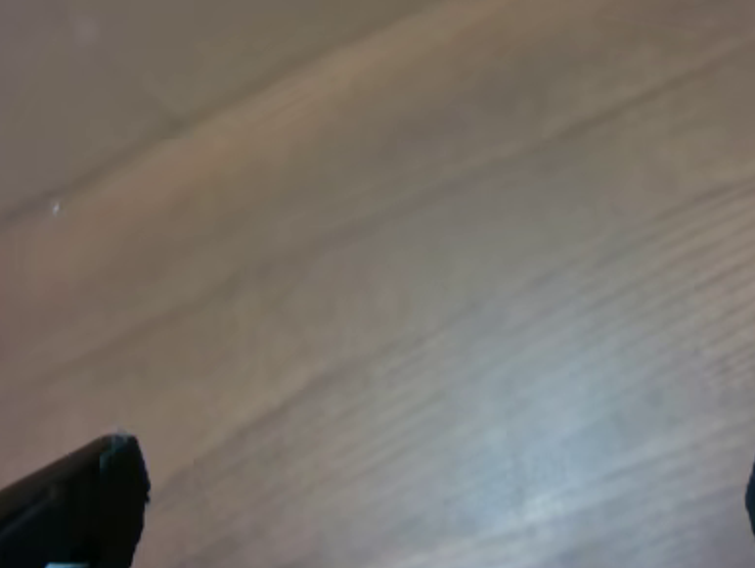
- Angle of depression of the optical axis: 62 degrees
